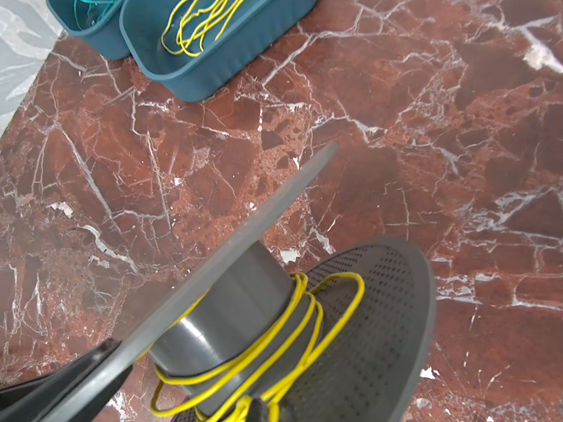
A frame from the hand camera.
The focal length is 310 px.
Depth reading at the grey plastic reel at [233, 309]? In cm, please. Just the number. 13.9
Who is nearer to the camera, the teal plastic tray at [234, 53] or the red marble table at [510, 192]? red marble table
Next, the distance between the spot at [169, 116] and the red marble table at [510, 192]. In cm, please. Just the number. 39.5
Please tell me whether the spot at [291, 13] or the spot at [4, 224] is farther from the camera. spot at [4, 224]
